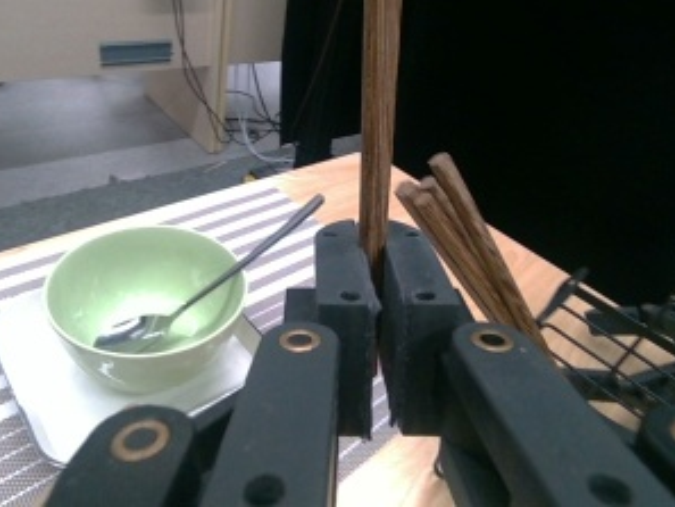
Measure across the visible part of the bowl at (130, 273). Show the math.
Actual span: about 12.0 cm
Edge pixels: (68, 351), (230, 254)
Span in pixels = sqrt((230 - 68)^2 + (351 - 254)^2) = 189 px
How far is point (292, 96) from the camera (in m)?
1.505
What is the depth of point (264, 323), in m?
0.391
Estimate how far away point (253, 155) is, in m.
1.802
